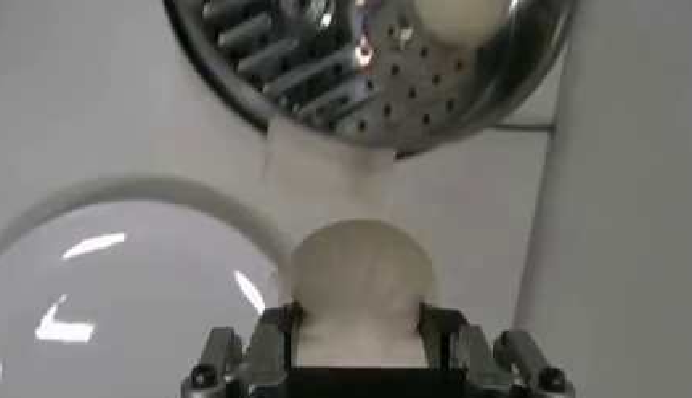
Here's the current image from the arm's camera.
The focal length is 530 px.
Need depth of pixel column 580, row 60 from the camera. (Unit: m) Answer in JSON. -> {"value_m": 0.623}
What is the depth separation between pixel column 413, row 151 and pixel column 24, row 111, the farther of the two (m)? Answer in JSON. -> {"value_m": 0.101}
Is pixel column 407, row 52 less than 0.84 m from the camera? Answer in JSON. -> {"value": true}
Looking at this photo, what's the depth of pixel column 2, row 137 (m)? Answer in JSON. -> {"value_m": 0.463}
